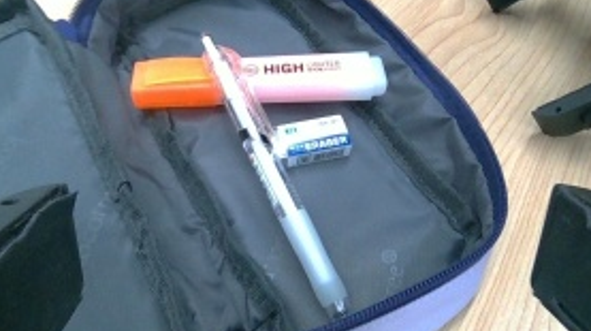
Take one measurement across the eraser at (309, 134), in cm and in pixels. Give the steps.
Real size ~ 2.0 cm
Edge pixels: (306, 119), (315, 161)
Size in pixels = sqrt((315 - 306)**2 + (161 - 119)**2) = 43 px
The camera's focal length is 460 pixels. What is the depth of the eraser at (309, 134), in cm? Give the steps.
Depth = focal length * real size / size in pixels = 460 * 2.0 / 43 = 21.4 cm
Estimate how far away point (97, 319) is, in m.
0.158
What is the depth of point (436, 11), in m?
0.287
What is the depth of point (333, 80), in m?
0.218
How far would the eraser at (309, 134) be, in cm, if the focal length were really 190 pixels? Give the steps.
Depth = focal length * real size / size in pixels = 190 * 2.0 / 43 = 8.8 cm
